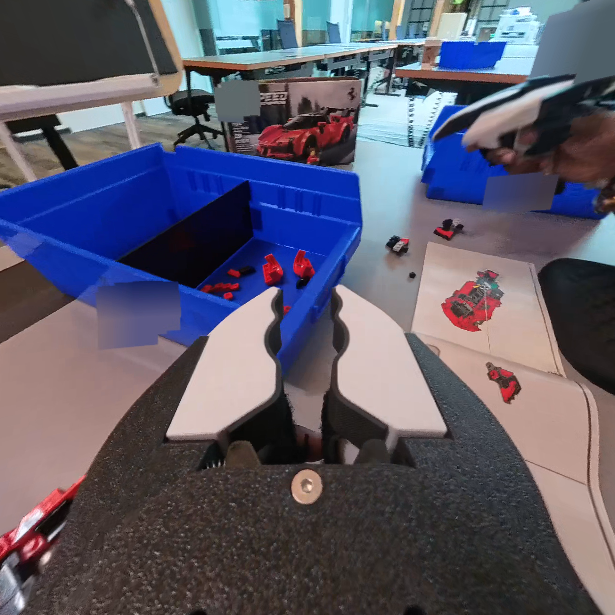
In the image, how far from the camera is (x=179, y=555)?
0.137 feet

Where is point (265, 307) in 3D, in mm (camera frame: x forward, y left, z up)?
(109, 18, 0)

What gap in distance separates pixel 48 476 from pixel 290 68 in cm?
309.8

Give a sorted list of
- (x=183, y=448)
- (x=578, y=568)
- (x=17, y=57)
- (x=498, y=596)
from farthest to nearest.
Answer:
(x=17, y=57) → (x=578, y=568) → (x=183, y=448) → (x=498, y=596)

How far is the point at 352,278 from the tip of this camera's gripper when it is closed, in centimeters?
17.5

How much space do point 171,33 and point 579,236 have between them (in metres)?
0.642

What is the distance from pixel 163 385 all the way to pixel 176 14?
6021 millimetres

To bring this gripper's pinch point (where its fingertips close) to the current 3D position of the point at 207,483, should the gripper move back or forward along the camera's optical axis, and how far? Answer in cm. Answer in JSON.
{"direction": "back", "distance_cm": 9.4}

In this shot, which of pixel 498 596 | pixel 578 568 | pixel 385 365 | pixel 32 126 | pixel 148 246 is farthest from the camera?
pixel 32 126

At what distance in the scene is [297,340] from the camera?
19.6 centimetres

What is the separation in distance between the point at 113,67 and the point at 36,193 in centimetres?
18.6

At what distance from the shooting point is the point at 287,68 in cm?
228.7

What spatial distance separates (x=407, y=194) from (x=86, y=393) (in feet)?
1.723

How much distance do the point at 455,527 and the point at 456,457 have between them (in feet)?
0.053

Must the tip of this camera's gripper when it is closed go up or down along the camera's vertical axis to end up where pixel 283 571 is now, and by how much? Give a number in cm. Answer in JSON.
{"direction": "down", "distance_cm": 5.0}

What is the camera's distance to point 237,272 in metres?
0.304

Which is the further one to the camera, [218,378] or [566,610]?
[218,378]

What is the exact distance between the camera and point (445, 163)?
40.7 centimetres

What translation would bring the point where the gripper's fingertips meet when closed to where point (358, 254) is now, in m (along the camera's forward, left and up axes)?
(0.198, -0.068, 0.062)

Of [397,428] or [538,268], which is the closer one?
[397,428]

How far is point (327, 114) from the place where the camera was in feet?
1.670

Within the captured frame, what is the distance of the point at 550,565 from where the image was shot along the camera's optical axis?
0.043 meters

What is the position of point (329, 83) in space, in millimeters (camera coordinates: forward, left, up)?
(479, -41, 416)

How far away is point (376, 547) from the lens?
4.2 cm

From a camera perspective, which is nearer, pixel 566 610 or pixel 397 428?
pixel 566 610

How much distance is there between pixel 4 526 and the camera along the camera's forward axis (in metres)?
0.151

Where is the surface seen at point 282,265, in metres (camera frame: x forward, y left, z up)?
(0.322, 0.031, 0.053)
